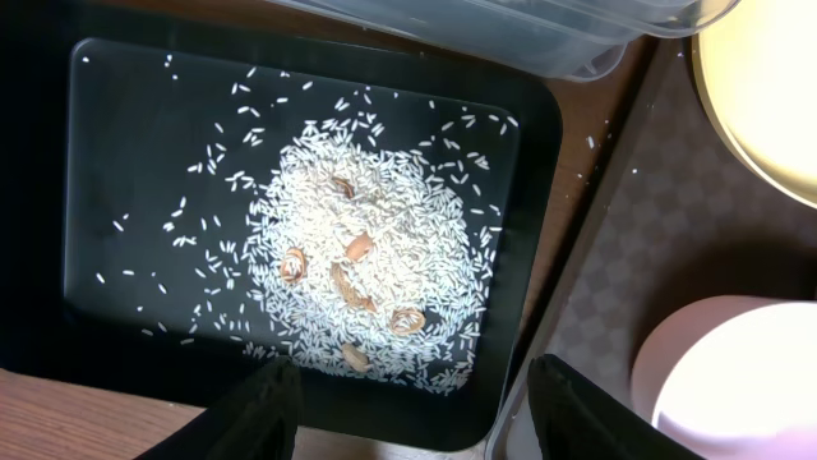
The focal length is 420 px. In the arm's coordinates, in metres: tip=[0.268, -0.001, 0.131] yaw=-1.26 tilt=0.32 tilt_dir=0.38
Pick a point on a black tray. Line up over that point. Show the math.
Black tray: pixel (67, 345)
Where the gripper would land: (414, 259)
Gap right in the image ≈ -0.202 m
Gap up in the image ≈ -0.055 m
Image right, in the arm's axes = (cos(yaw), sin(yaw)) = (cos(-1.26), sin(-1.26)) = (0.306, -0.952)
Image up, in the arm's axes = (-sin(yaw), cos(yaw)) = (0.952, 0.306)
Move = gap right × image right + gap up × image up = -0.202 × (0.306, -0.952) + (-0.055) × (0.952, 0.306) = (-0.114, 0.175) m
Target = tip + move = (0.268, -0.001) + (-0.114, 0.175) = (0.154, 0.174) m
Length of the move = √((-0.114)² + 0.175²) = 0.209 m
Lined up before moving (within 0.02 m)? 0.209 ≥ 0.02, so no
